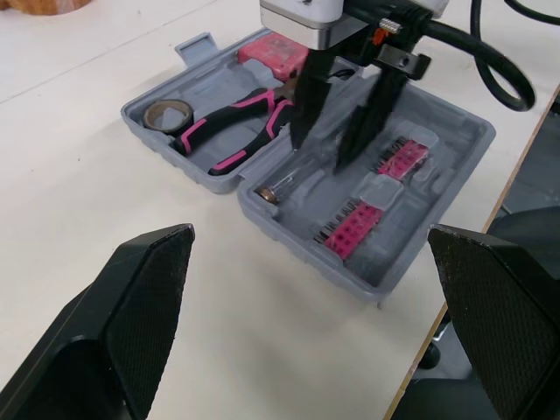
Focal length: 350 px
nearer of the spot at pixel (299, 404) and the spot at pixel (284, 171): the spot at pixel (299, 404)
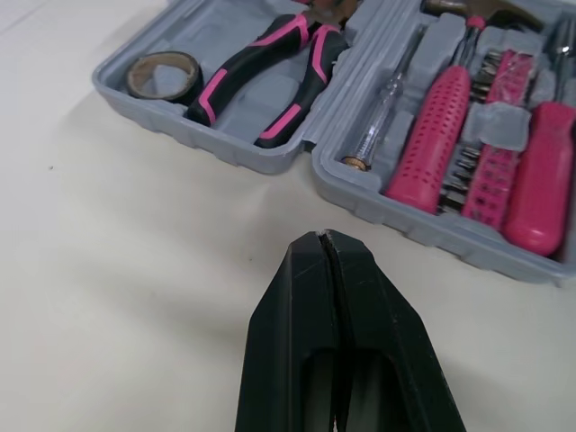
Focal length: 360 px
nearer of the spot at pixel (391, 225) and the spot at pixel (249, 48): the spot at pixel (391, 225)
